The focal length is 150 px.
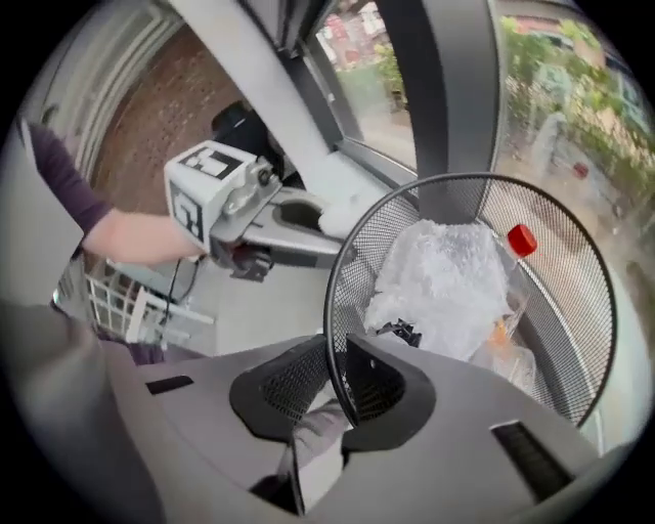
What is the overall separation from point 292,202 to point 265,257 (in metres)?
0.066

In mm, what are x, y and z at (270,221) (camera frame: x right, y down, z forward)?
(-57, -35, 134)

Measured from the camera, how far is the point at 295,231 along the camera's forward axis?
0.132 m

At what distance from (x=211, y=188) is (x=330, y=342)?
0.154m

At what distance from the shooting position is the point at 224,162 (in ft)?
0.393

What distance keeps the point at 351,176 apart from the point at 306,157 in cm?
40.9

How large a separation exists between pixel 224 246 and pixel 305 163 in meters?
0.912

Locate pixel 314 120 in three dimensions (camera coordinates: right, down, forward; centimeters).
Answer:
(-9.8, -74.0, 65.0)

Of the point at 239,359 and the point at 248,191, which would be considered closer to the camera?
the point at 239,359

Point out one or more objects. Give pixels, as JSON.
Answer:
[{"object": "red-capped bottle", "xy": [522, 241]}, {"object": "crumpled plastic bag", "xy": [439, 282]}]

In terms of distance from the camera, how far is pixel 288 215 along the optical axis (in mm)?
166

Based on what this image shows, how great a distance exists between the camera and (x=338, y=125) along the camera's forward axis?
69.6 cm

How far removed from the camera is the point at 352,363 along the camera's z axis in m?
0.094

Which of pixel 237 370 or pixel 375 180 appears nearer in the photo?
pixel 237 370

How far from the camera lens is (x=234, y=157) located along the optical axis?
5.00 inches

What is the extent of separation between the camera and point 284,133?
666 millimetres

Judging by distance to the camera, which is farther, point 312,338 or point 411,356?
point 312,338

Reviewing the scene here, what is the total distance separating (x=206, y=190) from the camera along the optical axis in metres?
0.100
